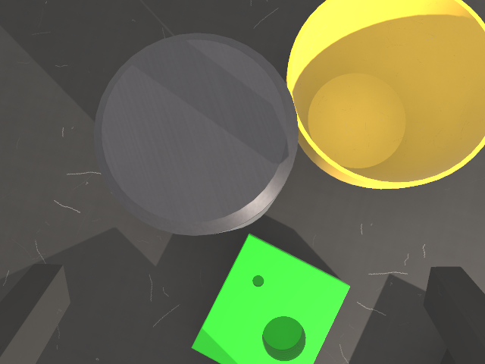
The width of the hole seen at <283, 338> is 2.3 cm.
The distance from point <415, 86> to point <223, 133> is 15.3 cm.
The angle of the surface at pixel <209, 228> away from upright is 45 deg.
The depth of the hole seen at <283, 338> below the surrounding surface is 2.1 cm.
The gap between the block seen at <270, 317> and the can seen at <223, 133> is 0.5 cm.
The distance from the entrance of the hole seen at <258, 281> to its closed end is 0.5 cm.
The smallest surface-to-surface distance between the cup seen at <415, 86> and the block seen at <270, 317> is 4.7 cm.
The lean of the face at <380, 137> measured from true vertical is 90 deg.
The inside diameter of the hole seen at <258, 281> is 0.6 cm.
